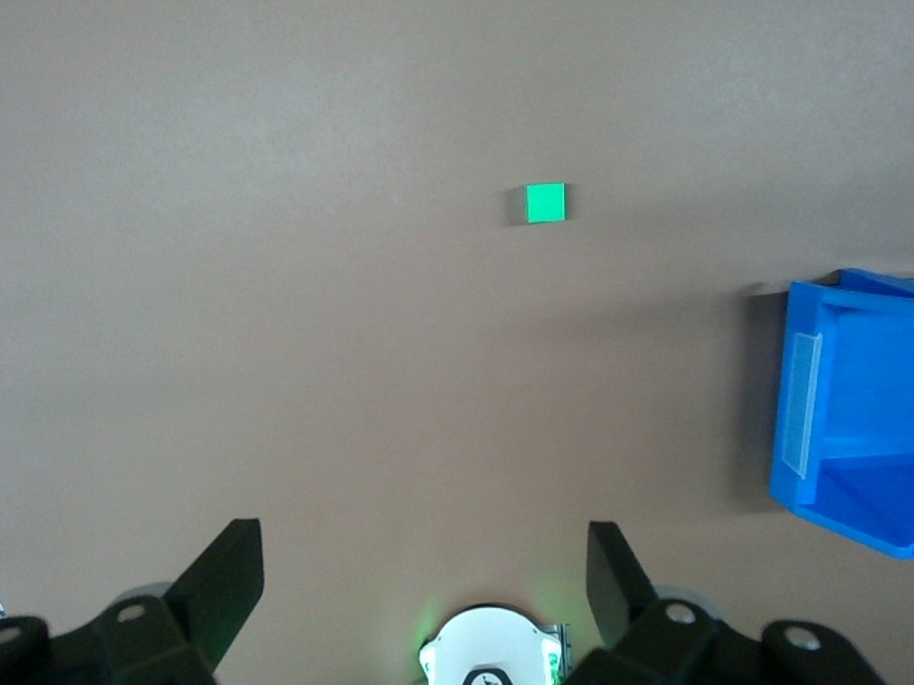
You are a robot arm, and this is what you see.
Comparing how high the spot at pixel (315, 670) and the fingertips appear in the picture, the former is lower.
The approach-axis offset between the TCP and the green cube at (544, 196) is 37.4 centimetres.
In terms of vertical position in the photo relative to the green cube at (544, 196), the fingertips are further down.
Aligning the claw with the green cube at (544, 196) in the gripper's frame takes 8.8 centimetres right and 17.4 centimetres up.
